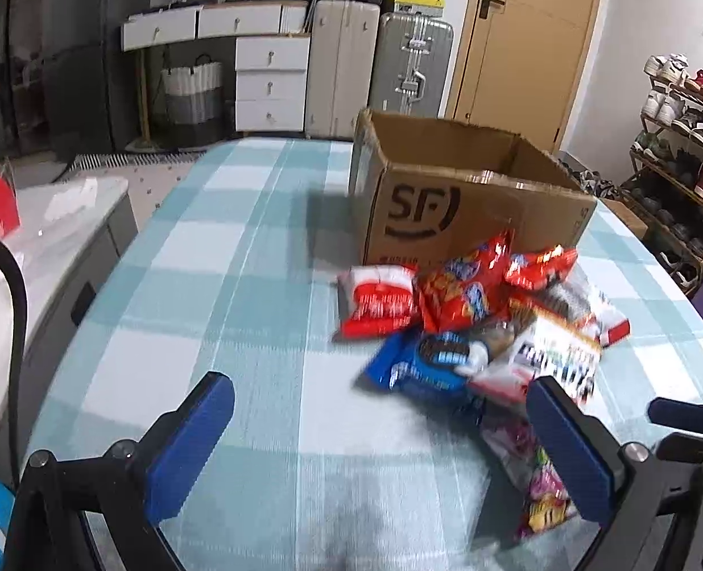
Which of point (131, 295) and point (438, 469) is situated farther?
point (131, 295)

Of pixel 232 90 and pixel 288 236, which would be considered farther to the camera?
pixel 232 90

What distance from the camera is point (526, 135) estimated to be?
6.870 ft

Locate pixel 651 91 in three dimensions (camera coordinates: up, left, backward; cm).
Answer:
(93.6, -142.7, -101.7)

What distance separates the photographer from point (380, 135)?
358 millimetres

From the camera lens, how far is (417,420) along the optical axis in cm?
20.3

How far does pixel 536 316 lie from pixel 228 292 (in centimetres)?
22.6

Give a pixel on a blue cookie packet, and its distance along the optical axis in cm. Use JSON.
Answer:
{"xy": [429, 364], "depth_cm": 20.5}

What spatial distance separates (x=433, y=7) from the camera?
1.276m

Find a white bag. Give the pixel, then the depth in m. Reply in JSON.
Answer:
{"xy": [551, 359], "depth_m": 0.173}

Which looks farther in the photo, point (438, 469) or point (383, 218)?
point (383, 218)

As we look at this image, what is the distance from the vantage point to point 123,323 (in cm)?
23.3

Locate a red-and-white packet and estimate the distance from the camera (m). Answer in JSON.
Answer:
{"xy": [375, 305], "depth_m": 0.245}

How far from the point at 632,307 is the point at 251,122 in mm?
1718

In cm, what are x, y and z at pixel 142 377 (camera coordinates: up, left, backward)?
(-6.3, 14.3, -20.3)

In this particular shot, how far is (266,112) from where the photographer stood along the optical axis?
1529mm

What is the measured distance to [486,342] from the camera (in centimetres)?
21.7

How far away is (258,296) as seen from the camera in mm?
272

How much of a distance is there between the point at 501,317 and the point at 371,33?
1553 millimetres

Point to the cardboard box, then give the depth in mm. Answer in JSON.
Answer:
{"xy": [469, 202], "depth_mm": 248}

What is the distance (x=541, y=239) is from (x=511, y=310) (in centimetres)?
9.3
